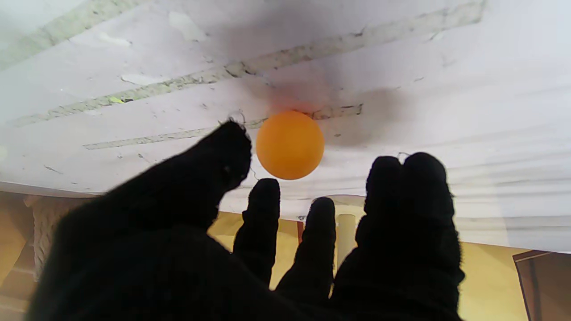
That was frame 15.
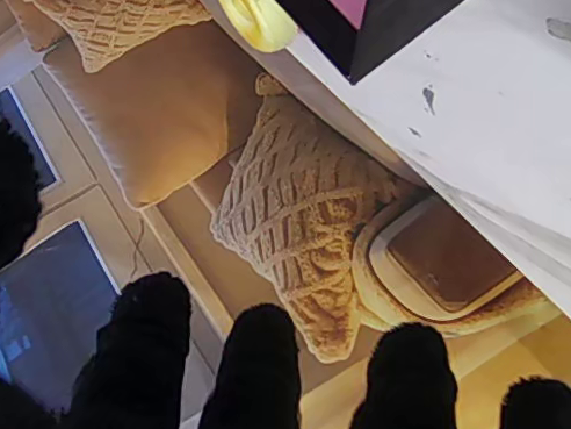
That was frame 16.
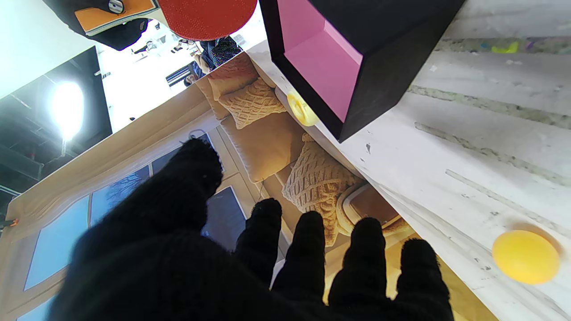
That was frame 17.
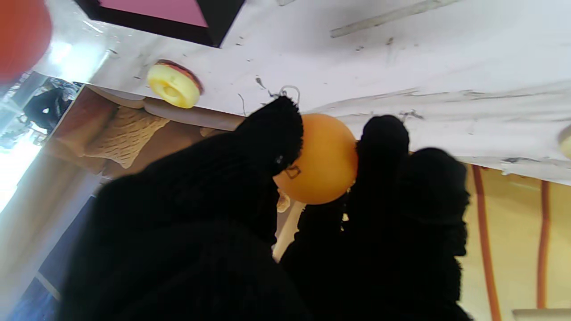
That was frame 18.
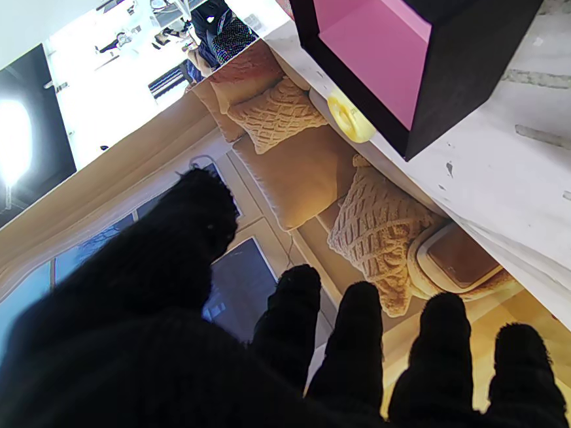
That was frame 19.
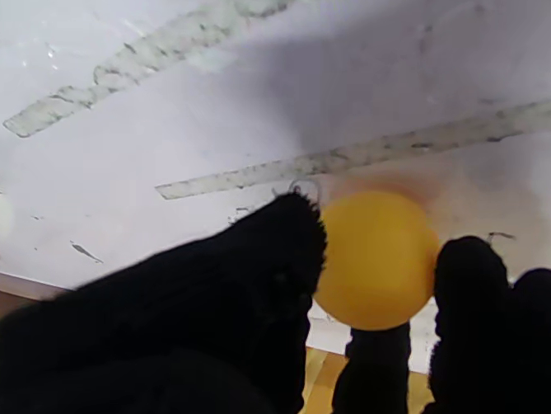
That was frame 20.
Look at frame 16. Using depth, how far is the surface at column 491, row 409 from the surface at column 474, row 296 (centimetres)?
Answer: 8.9
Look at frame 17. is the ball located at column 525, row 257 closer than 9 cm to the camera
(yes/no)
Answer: No.
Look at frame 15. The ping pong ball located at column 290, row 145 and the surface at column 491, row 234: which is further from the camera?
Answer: surface at column 491, row 234
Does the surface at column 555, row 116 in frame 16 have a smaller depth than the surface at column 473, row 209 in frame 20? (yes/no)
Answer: No.
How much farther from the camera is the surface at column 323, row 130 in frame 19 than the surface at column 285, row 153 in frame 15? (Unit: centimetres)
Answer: 66.7
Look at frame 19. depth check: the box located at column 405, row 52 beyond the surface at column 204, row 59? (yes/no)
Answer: No.
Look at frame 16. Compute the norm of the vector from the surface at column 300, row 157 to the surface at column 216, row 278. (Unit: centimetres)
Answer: 15.1
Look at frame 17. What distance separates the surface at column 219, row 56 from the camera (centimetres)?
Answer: 360.7
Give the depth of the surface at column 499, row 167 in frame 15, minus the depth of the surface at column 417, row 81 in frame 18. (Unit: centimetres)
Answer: -6.8
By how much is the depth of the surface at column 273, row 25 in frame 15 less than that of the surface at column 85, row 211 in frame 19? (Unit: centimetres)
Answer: 88.4
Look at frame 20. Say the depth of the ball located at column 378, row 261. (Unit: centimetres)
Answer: 11.8
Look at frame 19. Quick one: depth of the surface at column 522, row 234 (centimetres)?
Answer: 31.5
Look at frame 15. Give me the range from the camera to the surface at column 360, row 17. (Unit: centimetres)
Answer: 9.2
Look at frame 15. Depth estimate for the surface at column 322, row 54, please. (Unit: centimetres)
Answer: 10.9
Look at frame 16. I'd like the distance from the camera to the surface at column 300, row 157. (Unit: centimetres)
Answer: 65.1
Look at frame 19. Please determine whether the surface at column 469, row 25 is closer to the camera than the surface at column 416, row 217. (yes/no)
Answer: Yes.
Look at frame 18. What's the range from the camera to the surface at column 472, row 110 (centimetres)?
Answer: 26.0
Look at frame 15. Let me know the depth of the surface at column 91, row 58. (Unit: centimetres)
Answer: 12.6
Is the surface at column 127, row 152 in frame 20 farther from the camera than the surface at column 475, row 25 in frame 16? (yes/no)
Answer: No.
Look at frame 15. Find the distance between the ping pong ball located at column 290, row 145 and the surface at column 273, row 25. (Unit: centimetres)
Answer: 5.6
